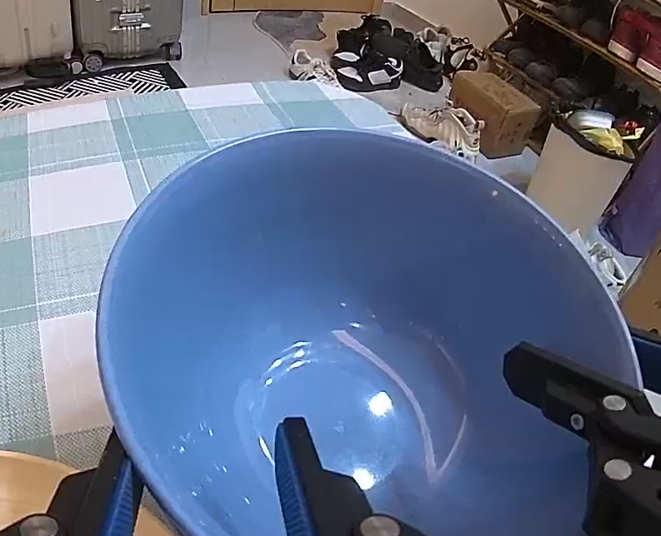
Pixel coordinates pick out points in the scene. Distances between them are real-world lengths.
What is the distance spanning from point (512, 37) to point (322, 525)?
7.851 feet

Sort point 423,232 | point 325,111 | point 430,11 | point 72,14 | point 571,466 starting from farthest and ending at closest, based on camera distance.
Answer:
1. point 430,11
2. point 72,14
3. point 325,111
4. point 423,232
5. point 571,466

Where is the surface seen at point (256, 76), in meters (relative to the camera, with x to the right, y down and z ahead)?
(-0.265, -0.760, 1.912)

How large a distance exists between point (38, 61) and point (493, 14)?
2.101 m

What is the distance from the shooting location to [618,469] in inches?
4.25

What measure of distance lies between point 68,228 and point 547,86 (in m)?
1.967

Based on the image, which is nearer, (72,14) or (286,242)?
(286,242)

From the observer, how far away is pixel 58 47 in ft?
5.157

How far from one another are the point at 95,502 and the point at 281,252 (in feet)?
0.463

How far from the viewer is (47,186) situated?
40.7 centimetres

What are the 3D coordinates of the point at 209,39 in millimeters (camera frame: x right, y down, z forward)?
(-502, -1050, 2124)

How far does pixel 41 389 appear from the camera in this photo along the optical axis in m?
0.272

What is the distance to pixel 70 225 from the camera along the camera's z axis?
0.377 m

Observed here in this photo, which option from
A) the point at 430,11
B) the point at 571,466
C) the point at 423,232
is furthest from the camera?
the point at 430,11

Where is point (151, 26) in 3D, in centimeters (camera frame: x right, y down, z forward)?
(-63.4, -93.9, 171.4)

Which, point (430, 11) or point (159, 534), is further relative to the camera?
point (430, 11)

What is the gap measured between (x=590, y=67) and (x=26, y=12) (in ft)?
7.025

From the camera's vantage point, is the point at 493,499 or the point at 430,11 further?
the point at 430,11

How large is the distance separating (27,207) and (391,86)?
6.195 feet

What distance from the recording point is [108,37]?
5.429 feet

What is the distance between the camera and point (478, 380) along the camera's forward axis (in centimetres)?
21.6

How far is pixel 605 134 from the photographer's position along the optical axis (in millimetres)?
1349

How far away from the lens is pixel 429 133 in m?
1.817
